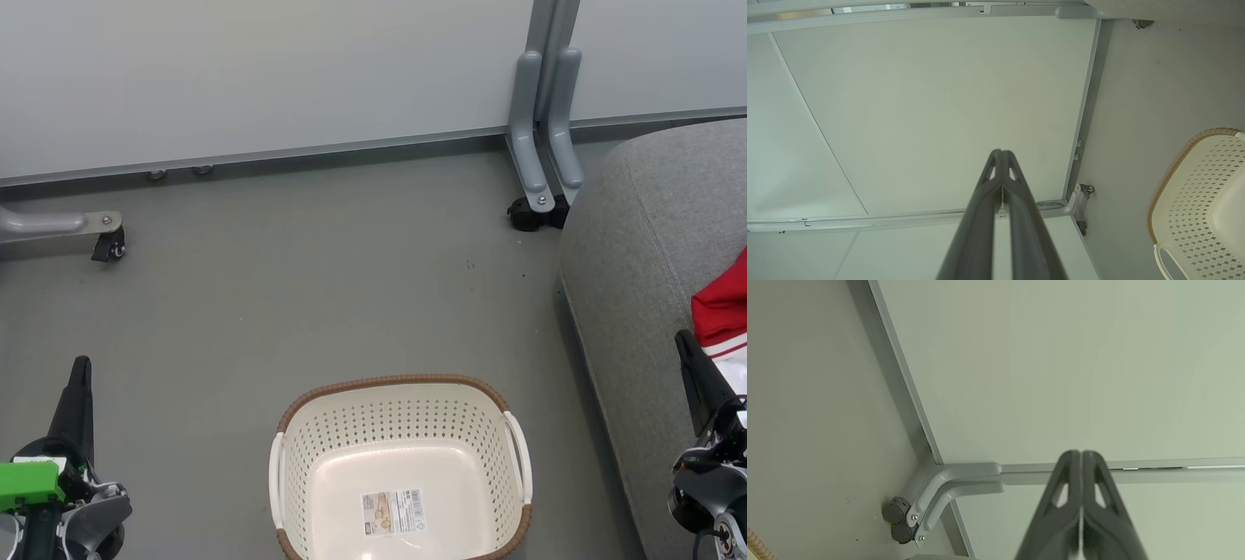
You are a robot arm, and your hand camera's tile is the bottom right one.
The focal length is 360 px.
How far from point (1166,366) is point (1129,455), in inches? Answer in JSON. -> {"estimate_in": 9.9}
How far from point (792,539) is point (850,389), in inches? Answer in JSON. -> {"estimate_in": 12.2}
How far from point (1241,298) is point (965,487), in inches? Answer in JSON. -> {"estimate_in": 31.7}
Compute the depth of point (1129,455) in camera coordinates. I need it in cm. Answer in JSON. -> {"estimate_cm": 87.0}
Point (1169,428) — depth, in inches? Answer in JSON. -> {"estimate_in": 31.6}
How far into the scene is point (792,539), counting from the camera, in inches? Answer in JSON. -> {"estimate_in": 25.6}
